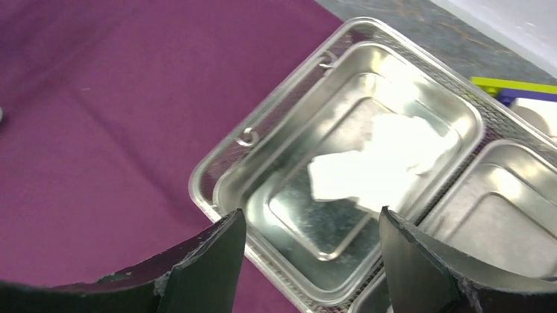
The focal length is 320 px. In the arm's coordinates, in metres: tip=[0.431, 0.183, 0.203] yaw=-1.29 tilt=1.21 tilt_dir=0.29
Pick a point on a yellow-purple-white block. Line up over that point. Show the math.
Yellow-purple-white block: pixel (534, 101)
Going straight down, the gripper lands at: (321, 254)
Offset right in the picture ≈ 0.221 m
Offset up in the picture ≈ 0.150 m
Picture right, in the arm's axes = (cos(yaw), sin(yaw)) = (cos(-1.29), sin(-1.29)) = (0.277, -0.961)
Picture up, in the arm's axes = (-sin(yaw), cos(yaw)) = (0.961, 0.277)
Move = offset right × picture right + offset up × picture up = 0.221 × (0.277, -0.961) + 0.150 × (0.961, 0.277) = (0.205, -0.171) m
Goal = tip + move = (0.431, 0.183) + (0.205, -0.171) = (0.636, 0.012) m
Length of the move = √(0.205² + (-0.171)²) = 0.267 m
Lined up already (within 0.02 m)? 0.267 ≥ 0.02, so no
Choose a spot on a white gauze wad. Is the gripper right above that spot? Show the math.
White gauze wad: pixel (381, 160)
Going straight down, the gripper lands at: (321, 254)
Offset right in the picture ≈ 0.064 m
Offset up in the picture ≈ 0.096 m
Picture right, in the arm's axes = (cos(yaw), sin(yaw)) = (cos(-1.29), sin(-1.29)) = (0.277, -0.961)
Picture up, in the arm's axes = (-sin(yaw), cos(yaw)) = (0.961, 0.277)
Move = offset right × picture right + offset up × picture up = 0.064 × (0.277, -0.961) + 0.096 × (0.961, 0.277) = (0.110, -0.035) m
Goal = tip + move = (0.431, 0.183) + (0.110, -0.035) = (0.541, 0.148) m
Length of the move = √(0.110² + (-0.035)²) = 0.115 m
Lined up (within 0.02 m)? 0.115 ≥ 0.02, so no
